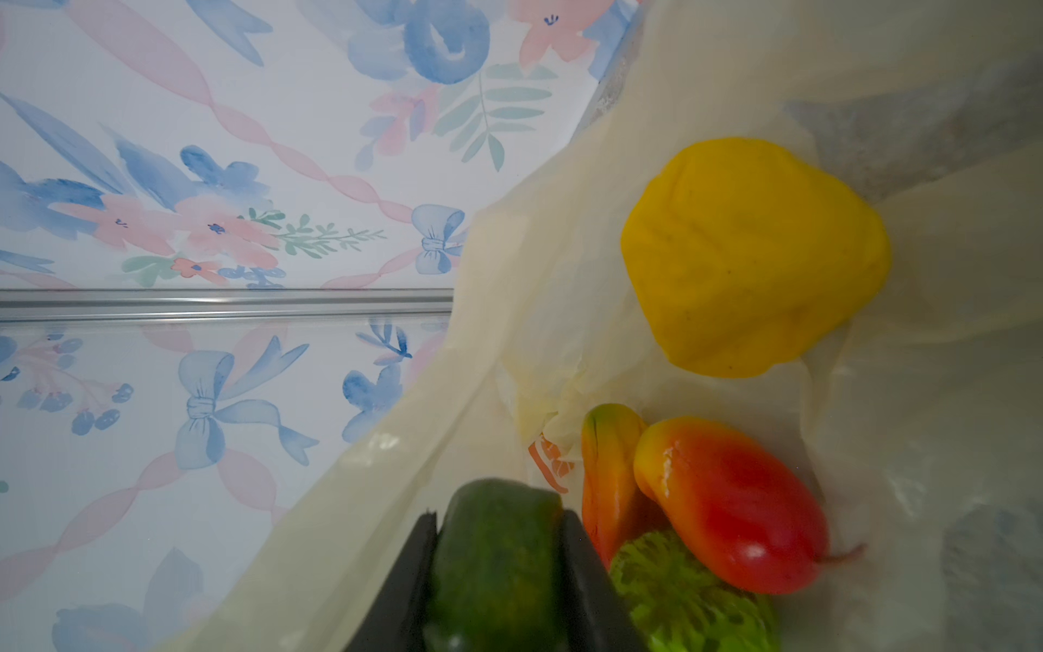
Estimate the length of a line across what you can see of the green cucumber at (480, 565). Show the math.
Real span ~ 2.7 cm
Endpoints: (432, 565), (560, 565)
Apparent span = 560 - 432 = 128 px
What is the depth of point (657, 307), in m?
0.132
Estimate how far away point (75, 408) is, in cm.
42.4
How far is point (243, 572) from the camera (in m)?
0.406
